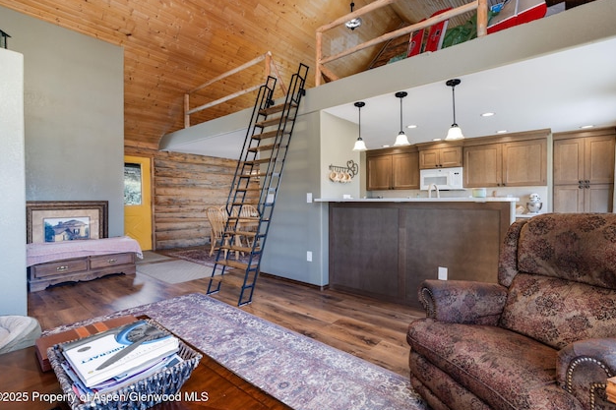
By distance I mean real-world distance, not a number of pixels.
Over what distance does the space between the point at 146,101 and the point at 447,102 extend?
5.37 meters

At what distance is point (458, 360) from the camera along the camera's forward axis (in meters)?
1.28

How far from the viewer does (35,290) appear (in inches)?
141

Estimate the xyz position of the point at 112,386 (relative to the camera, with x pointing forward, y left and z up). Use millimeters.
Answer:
(850, 562, -524)

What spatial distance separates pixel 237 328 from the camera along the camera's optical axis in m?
2.51

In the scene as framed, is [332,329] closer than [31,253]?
Yes

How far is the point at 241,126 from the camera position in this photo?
478 cm

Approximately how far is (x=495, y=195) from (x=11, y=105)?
6.44 m

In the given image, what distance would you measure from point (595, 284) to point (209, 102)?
6.48 metres

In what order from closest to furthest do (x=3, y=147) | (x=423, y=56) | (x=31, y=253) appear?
(x=3, y=147)
(x=423, y=56)
(x=31, y=253)

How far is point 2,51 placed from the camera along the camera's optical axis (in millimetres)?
2209

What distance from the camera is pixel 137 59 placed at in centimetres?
495

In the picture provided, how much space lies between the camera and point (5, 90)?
7.31 ft

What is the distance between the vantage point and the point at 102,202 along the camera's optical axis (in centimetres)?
461

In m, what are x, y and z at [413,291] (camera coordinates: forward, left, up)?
(3.10, -1.11, -0.91)

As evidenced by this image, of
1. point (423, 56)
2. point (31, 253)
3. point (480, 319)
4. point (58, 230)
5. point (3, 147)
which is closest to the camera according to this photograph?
point (480, 319)

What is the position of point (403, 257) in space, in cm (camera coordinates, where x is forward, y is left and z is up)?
(317, -103, -56)

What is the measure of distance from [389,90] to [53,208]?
4.75 meters

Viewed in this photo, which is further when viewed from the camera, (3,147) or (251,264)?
(251,264)

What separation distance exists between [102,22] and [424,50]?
451 centimetres

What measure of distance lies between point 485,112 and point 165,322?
440cm

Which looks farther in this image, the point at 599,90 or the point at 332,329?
the point at 599,90

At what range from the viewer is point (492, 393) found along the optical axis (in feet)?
3.71
